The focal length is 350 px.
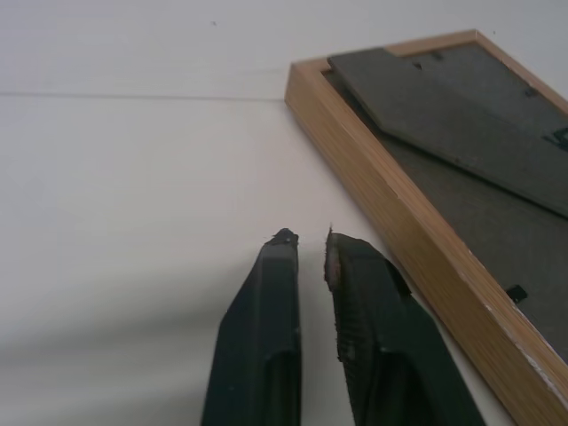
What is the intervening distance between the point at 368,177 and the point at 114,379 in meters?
0.095

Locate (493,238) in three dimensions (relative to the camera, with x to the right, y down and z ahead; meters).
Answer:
(0.066, 0.008, 0.110)

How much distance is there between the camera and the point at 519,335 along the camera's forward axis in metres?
0.096

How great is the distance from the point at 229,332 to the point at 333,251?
0.108 ft

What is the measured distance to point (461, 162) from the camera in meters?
0.121

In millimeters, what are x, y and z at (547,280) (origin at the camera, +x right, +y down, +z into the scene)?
(81, 21, 107)

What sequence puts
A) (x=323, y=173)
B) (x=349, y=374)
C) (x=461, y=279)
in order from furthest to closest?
(x=323, y=173), (x=461, y=279), (x=349, y=374)

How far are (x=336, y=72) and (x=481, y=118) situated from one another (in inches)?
2.37

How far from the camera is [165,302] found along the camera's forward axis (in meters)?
0.099

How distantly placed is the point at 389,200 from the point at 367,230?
2.2 centimetres

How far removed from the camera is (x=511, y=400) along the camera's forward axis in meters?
0.099

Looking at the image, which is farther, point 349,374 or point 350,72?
point 350,72

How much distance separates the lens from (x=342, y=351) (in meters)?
0.082

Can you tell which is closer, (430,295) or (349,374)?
(349,374)

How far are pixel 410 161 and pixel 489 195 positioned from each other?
0.029 m

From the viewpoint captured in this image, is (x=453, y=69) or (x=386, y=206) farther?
(x=453, y=69)

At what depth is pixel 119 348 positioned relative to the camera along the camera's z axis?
0.297ft

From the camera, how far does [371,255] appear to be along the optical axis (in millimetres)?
80

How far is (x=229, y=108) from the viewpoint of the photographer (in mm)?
152

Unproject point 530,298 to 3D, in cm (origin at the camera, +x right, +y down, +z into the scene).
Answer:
(7.4, 2.5, 10.3)

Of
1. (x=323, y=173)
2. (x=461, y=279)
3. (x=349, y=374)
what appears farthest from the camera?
(x=323, y=173)

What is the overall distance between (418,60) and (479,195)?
0.072 metres

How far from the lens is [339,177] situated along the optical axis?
0.143 meters
